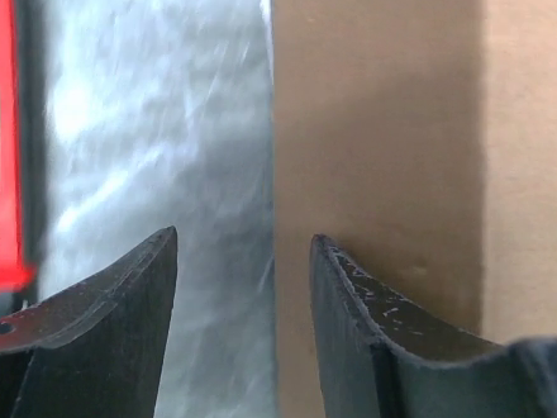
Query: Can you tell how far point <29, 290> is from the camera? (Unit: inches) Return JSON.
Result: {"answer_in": 7.0}
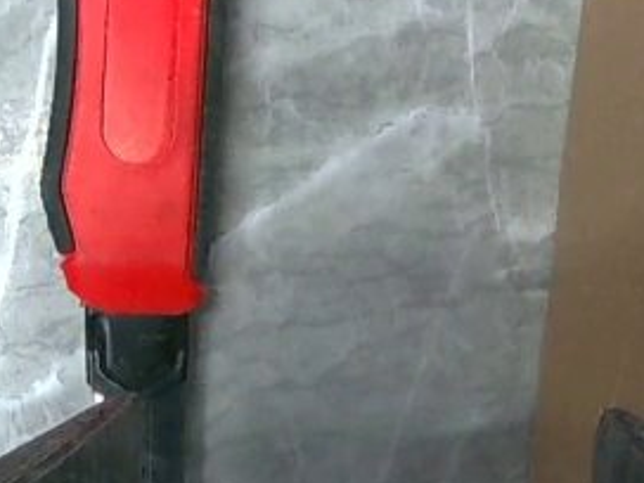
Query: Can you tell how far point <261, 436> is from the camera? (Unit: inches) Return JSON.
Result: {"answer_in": 8.0}
